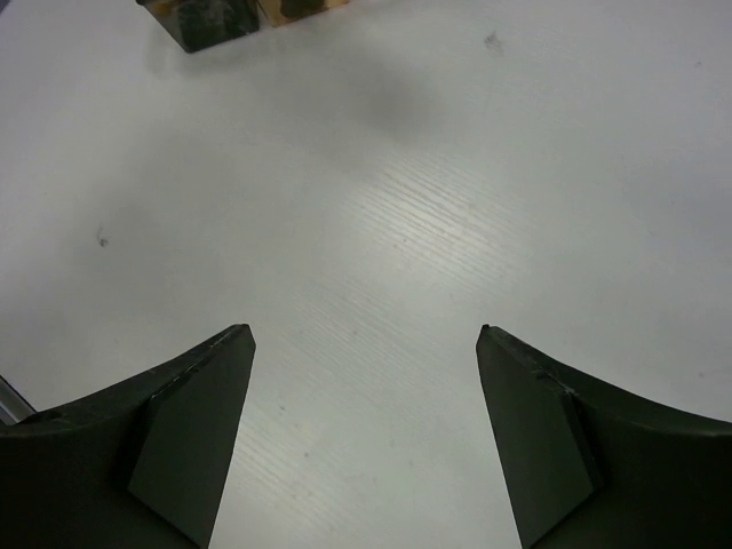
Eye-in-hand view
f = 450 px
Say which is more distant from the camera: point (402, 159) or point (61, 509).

point (402, 159)

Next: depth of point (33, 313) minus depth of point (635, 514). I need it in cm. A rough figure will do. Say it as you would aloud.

thirty-one centimetres

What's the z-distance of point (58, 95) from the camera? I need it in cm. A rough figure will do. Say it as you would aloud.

forty-three centimetres

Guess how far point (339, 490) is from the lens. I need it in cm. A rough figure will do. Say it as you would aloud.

twenty-nine centimetres

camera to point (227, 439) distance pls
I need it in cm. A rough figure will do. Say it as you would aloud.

twelve centimetres

